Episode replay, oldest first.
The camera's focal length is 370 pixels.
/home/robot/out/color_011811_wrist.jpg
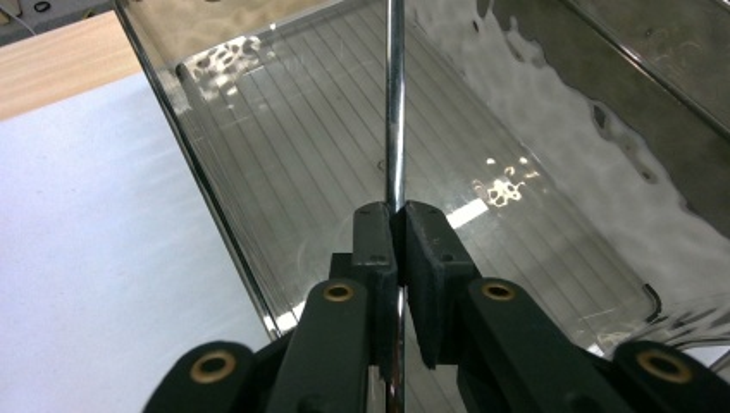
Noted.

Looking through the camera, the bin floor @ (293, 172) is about 19.8 cm away.
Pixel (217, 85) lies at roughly 22.4 cm from the camera.
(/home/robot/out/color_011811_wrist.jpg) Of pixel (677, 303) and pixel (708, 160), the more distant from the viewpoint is pixel (677, 303).
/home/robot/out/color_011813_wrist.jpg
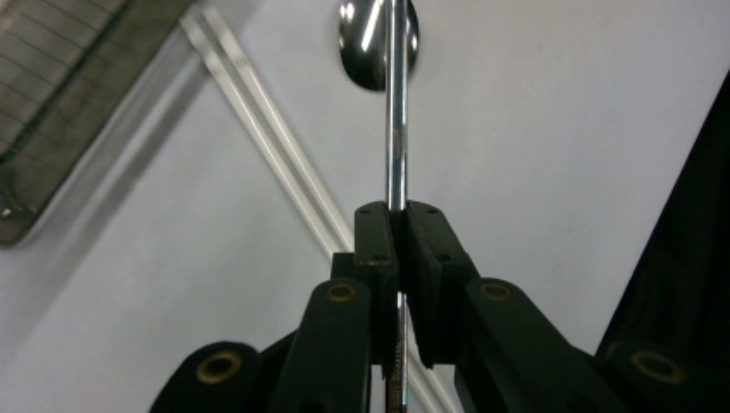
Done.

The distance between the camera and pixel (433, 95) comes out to 17.6 cm.
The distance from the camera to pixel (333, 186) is 16.7 cm.
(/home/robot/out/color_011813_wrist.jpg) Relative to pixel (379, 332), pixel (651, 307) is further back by 9.6 cm.
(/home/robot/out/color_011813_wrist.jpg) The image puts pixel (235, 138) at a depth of 16.7 cm.
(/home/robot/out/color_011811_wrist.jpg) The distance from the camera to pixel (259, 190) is 19.3 cm.
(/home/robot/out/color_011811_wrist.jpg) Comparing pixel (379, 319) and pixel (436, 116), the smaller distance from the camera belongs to pixel (379, 319).
